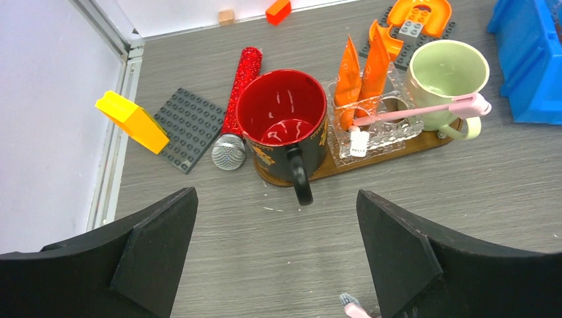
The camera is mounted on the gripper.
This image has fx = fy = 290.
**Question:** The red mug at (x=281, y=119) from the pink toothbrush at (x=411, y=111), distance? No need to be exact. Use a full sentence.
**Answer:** The vector from the red mug at (x=281, y=119) to the pink toothbrush at (x=411, y=111) has a length of 17 centimetres.

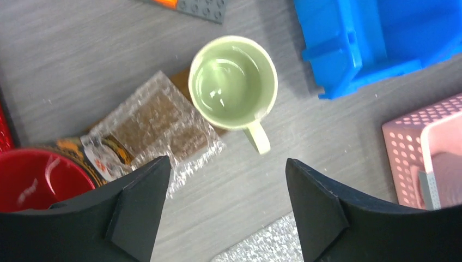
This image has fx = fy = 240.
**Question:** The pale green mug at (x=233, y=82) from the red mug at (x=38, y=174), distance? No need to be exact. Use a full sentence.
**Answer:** The vector from the pale green mug at (x=233, y=82) to the red mug at (x=38, y=174) has a length of 25 centimetres.

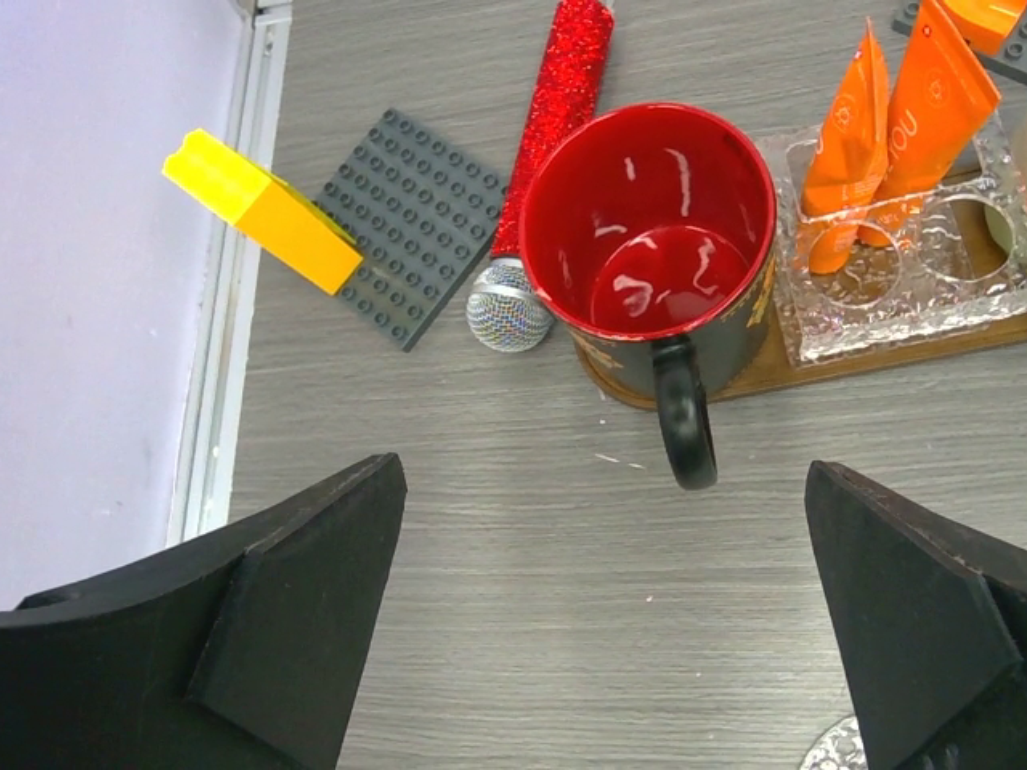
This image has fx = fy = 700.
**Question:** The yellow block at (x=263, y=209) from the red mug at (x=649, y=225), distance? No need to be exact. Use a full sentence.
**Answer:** The vector from the yellow block at (x=263, y=209) to the red mug at (x=649, y=225) has a length of 21 centimetres.

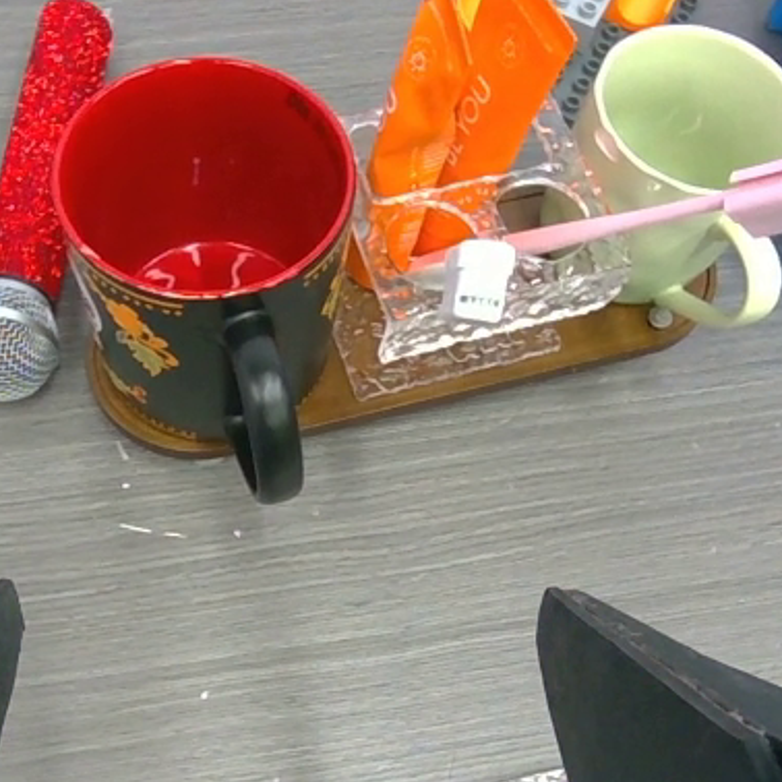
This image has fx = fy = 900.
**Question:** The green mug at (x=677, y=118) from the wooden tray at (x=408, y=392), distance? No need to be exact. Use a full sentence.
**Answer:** The vector from the green mug at (x=677, y=118) to the wooden tray at (x=408, y=392) has a length of 18 centimetres.

